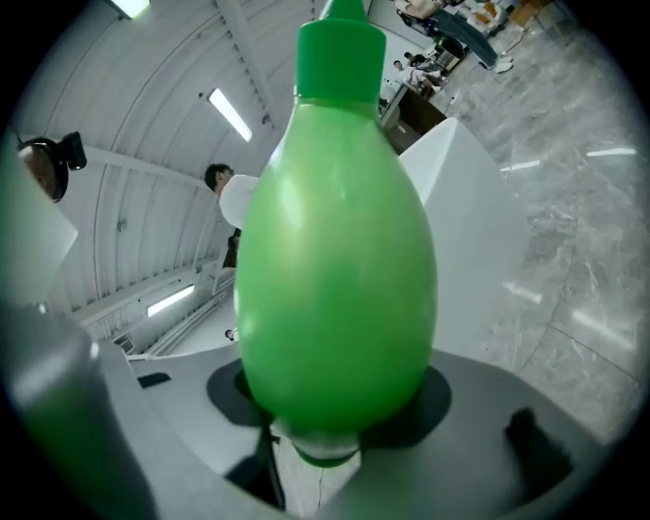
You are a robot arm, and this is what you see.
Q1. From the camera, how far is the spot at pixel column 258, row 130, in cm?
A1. about 257 centimeters

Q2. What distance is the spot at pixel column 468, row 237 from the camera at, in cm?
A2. about 31 centimeters

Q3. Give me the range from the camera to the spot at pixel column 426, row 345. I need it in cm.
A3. about 7 centimeters

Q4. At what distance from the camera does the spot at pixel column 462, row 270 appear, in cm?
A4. about 33 centimeters

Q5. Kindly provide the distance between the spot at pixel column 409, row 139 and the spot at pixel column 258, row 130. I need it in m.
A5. about 3.13 meters

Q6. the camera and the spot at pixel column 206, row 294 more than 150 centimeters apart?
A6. yep

